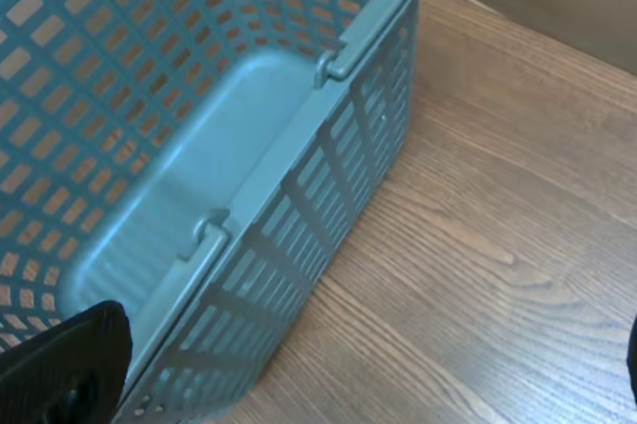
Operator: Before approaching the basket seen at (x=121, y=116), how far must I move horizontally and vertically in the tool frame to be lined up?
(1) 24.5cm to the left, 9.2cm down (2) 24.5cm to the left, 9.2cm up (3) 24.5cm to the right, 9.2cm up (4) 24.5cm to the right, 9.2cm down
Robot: 1
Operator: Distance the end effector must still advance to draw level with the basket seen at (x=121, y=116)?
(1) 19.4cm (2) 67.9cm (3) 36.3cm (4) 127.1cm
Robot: 3
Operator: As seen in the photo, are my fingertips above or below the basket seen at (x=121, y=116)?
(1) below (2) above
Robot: 1
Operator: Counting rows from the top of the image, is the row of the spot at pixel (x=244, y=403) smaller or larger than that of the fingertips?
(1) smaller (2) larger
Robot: 2
